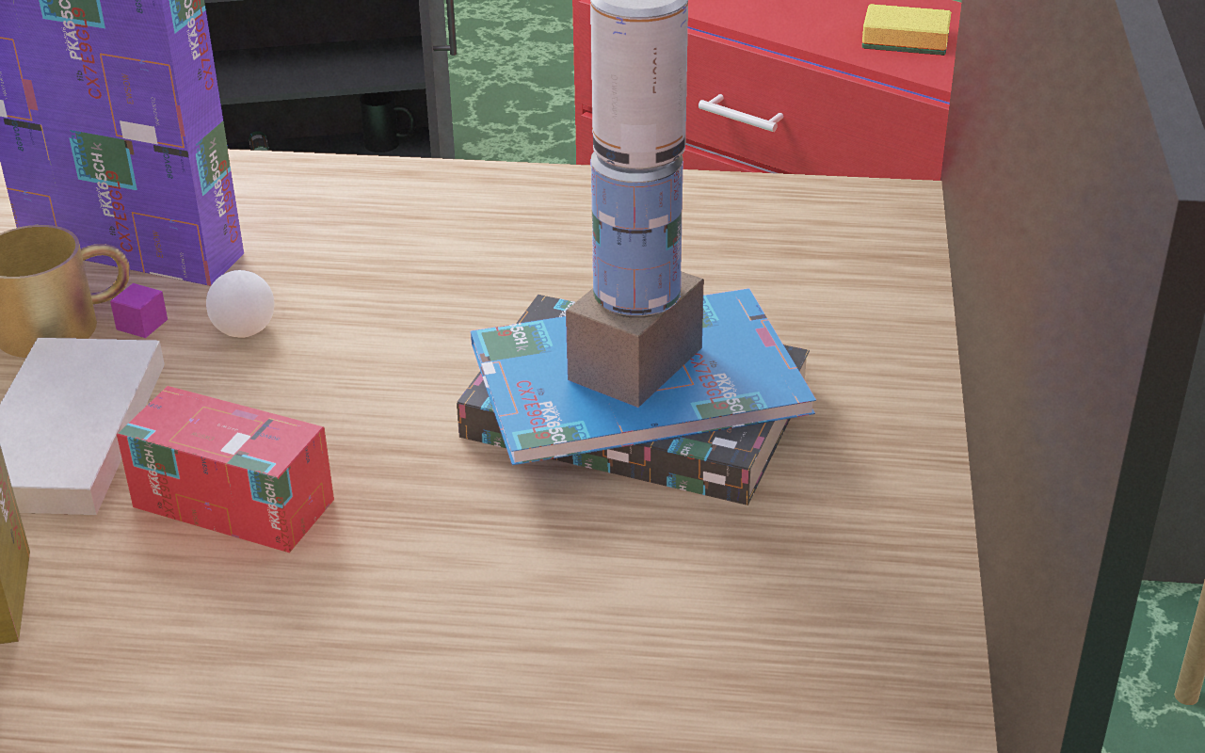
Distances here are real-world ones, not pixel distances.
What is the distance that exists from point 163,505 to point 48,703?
0.622 feet

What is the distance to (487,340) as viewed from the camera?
1367 millimetres

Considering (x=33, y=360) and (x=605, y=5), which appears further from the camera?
(x=33, y=360)

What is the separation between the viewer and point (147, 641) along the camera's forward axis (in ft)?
3.822

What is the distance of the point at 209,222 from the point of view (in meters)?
1.498

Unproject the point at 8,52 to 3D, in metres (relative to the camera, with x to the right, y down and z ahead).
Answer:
(-0.504, -0.275, 1.451)

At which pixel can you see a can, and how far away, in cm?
(639, 82), 115.8 cm

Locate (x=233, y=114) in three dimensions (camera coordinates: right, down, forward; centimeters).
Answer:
(-68.6, -48.8, 318.5)

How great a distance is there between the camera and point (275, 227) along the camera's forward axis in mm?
1605

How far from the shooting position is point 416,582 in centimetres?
120.9

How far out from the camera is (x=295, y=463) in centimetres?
121.3

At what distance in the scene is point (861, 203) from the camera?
162.7 centimetres

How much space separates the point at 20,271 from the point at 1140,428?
1.046 m

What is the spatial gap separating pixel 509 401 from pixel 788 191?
1.546 ft

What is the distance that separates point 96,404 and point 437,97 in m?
1.385

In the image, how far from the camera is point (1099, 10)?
2.846 feet

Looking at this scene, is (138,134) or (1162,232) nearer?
(1162,232)

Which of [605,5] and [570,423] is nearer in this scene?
[605,5]
